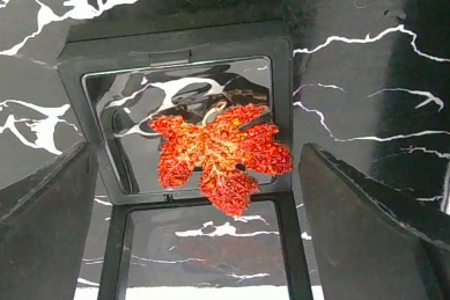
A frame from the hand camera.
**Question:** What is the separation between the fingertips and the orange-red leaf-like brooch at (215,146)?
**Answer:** 0.7 cm

